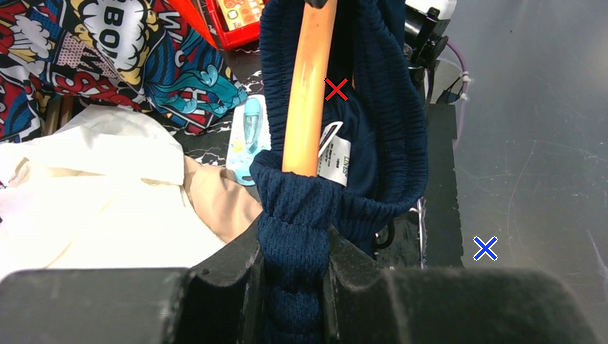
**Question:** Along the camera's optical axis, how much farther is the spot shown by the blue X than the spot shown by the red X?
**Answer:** The distance from the camera to the spot shown by the blue X minus the distance to the spot shown by the red X comes out to 0.233 m.

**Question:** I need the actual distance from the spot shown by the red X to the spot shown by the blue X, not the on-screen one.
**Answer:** The direct distance between the spot shown by the red X and the spot shown by the blue X works out to 0.360 m.

